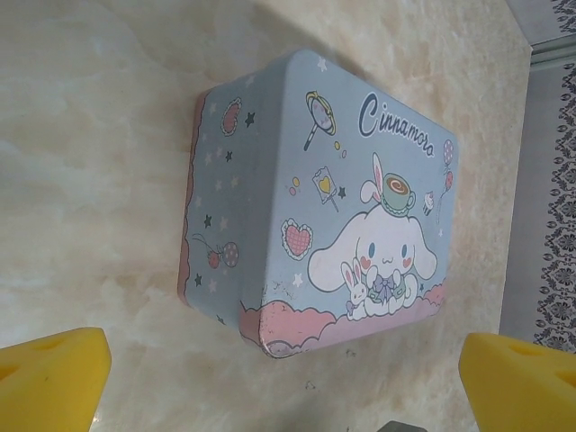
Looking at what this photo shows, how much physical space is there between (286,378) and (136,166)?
0.592ft

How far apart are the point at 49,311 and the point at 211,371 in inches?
3.85

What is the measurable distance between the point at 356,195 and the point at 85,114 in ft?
0.43

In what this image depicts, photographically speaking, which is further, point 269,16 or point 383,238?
point 269,16

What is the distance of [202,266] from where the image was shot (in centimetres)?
17.5

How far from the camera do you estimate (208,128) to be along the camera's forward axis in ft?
0.59

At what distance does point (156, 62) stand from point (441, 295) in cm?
23.5

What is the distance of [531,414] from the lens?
6.9cm

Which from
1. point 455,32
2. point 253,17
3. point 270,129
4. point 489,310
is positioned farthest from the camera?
point 489,310

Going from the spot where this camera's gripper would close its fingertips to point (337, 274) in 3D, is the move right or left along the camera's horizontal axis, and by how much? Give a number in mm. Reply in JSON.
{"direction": "right", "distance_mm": 26}

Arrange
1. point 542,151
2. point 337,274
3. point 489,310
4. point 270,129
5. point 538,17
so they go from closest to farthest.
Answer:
1. point 270,129
2. point 337,274
3. point 489,310
4. point 538,17
5. point 542,151

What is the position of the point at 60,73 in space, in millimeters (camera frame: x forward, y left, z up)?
(150, 95, 63)

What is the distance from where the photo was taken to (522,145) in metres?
0.69

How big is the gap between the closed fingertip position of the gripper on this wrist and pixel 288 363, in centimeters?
17.8

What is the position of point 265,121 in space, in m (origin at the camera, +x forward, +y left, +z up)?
(0.145, 0.007, 0.040)

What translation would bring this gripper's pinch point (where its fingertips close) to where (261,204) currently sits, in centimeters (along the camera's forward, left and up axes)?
(4.9, 0.9, 4.0)

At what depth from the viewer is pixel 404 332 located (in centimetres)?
37.4

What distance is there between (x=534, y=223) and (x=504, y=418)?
71.3cm

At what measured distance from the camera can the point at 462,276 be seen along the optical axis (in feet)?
1.55

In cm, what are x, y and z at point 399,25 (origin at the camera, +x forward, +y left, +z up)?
(32.8, -11.0, 18.1)

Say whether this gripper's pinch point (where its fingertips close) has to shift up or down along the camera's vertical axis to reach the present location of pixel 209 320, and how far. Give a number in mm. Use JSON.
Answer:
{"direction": "down", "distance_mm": 26}

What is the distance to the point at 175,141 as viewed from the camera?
0.19 meters

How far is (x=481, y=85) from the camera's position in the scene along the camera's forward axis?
18.84 inches

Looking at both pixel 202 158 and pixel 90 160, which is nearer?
pixel 90 160

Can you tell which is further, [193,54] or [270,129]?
[193,54]

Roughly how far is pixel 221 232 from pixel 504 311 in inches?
27.23

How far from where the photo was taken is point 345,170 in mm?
166
